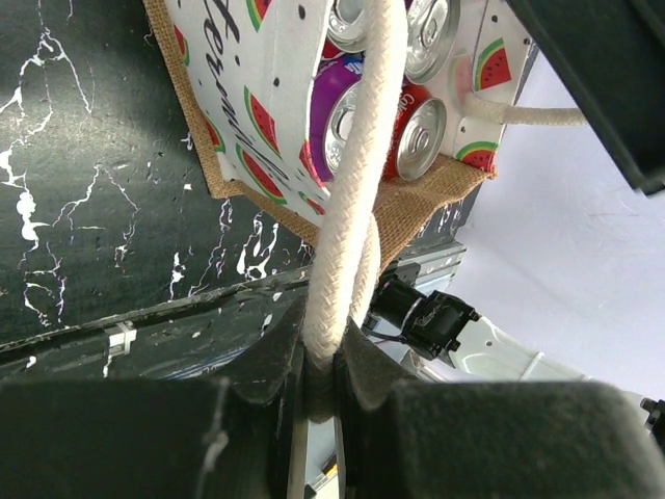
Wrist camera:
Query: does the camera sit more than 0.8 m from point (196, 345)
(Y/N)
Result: N.
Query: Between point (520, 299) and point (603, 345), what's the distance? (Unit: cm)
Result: 14.9 cm.
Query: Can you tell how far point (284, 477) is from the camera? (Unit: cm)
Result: 6.6 cm.
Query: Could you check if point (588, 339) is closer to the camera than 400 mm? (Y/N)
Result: N.
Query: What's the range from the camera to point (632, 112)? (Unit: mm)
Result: 114 mm.
